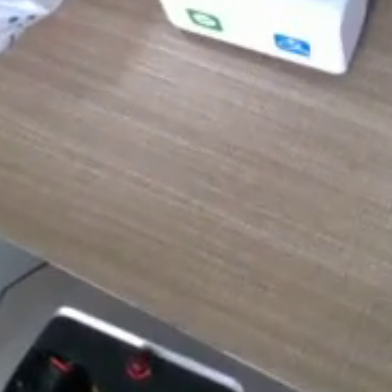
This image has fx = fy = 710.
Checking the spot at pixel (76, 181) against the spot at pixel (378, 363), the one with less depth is the spot at pixel (378, 363).
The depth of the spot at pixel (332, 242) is 341 millimeters.
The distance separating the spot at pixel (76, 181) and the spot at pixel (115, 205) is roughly 27 millimeters.
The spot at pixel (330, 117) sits 351 millimeters from the camera.
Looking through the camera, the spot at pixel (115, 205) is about 370 millimeters away.
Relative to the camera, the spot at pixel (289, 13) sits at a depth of 310 millimeters.
